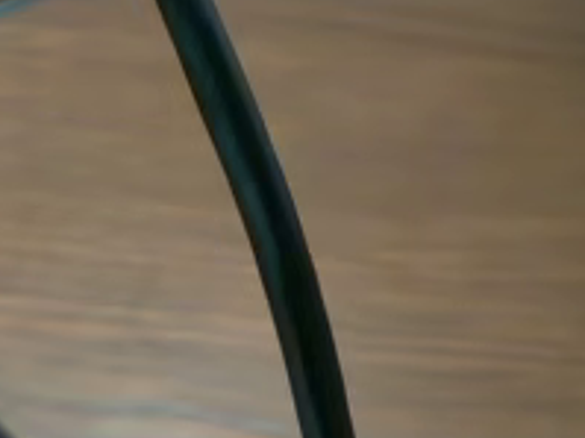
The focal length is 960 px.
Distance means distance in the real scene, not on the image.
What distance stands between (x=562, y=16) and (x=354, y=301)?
129 mm

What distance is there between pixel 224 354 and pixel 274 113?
8.9 cm

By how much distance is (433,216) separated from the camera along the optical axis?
34.3cm

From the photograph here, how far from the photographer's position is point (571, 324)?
33.6 cm

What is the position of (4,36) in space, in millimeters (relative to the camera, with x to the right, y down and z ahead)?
(-104, -66, 357)

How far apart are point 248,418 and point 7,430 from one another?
0.283 ft

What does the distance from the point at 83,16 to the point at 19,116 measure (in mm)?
43

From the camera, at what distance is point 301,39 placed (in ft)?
1.153

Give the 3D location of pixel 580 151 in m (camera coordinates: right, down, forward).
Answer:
(0.105, -0.024, 0.342)

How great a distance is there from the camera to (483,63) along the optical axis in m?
0.347

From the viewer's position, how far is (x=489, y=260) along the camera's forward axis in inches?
13.39

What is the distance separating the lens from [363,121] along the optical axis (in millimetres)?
347

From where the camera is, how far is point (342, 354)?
0.340 m

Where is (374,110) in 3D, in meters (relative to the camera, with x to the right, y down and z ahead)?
(0.031, -0.039, 0.347)

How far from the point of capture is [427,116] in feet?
1.136

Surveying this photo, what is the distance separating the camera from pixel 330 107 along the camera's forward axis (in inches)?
13.72
